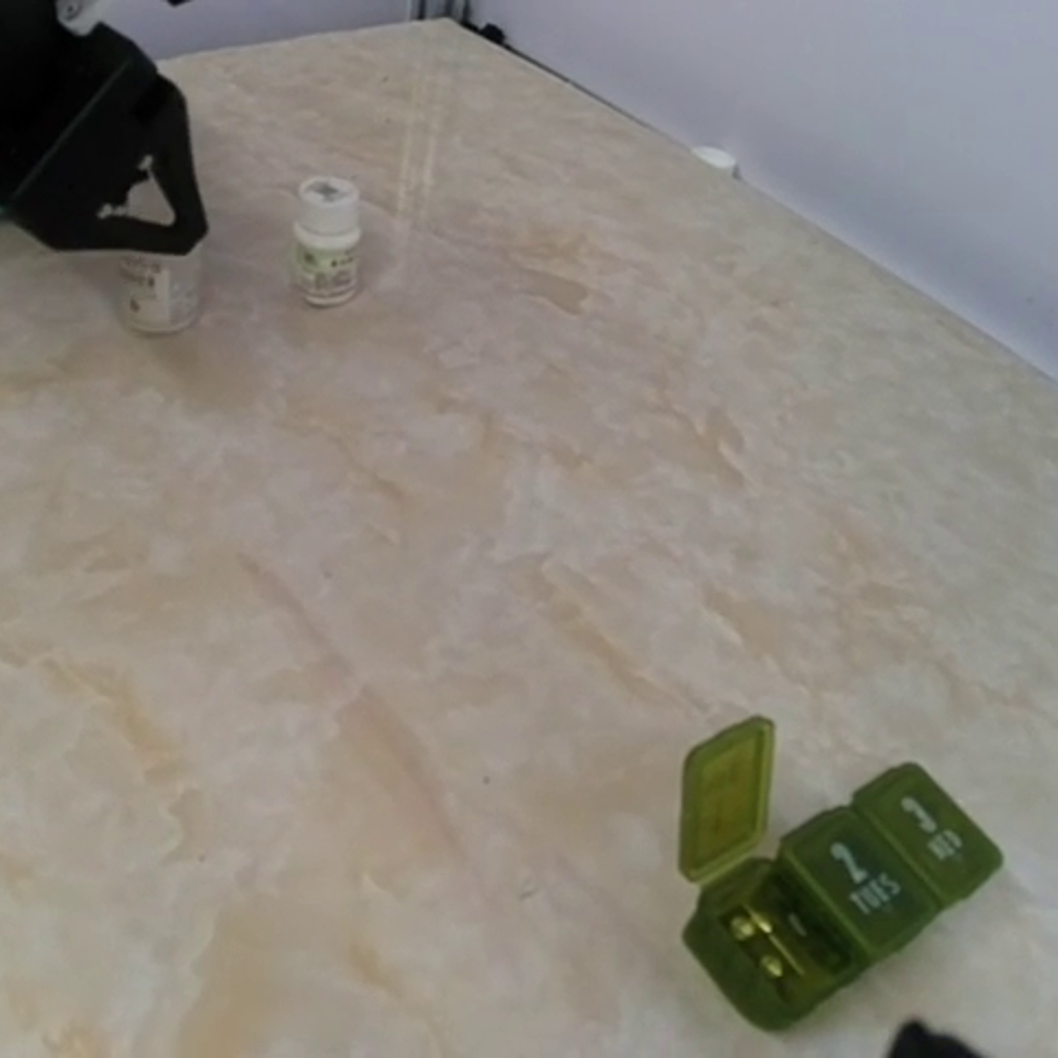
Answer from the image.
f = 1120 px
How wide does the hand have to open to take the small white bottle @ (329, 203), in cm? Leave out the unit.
2.6
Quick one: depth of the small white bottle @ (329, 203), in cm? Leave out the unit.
45.0
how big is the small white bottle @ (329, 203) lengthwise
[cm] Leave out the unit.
5.5
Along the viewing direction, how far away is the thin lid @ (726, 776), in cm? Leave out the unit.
26.4
